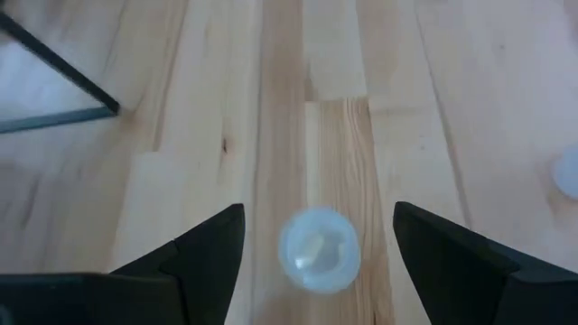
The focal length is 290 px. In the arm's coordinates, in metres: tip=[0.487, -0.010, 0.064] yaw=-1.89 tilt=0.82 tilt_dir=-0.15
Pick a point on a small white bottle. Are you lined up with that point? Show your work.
Small white bottle: at (318, 250)
Going straight down, the gripper lands at: (320, 222)
Offset right in the image ≈ -0.002 m
Offset up in the image ≈ -0.011 m
Image right, in the arm's axes = (cos(yaw), sin(yaw)) = (cos(-1.89), sin(-1.89)) = (-0.314, -0.949)
Image up, in the arm's axes = (-sin(yaw), cos(yaw)) = (0.949, -0.314)
Move = offset right × image right + offset up × image up = -0.002 × (-0.314, -0.949) + (-0.011) × (0.949, -0.314) = (-0.010, 0.005) m
New position = tip + move = (0.487, -0.010) + (-0.010, 0.005) = (0.477, -0.005) m
Distance to move = √((-0.010)² + 0.005²) = 0.011 m
Lined up (within 0.02 m)? 0.011 < 0.02, so yes
